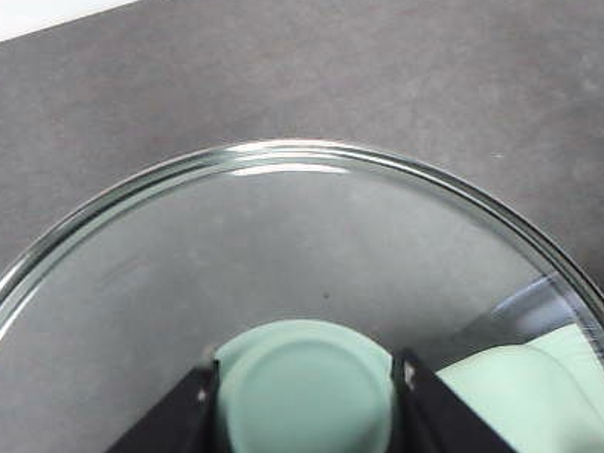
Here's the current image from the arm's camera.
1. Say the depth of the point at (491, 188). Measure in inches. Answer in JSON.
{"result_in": 17.9}
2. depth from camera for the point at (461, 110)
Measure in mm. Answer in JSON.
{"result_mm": 485}
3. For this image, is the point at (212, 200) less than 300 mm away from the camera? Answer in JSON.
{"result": true}
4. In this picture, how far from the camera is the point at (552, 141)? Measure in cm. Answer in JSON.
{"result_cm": 47.2}
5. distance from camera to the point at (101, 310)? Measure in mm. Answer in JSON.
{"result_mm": 159}
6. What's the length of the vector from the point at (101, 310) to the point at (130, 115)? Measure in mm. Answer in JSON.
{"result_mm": 348}
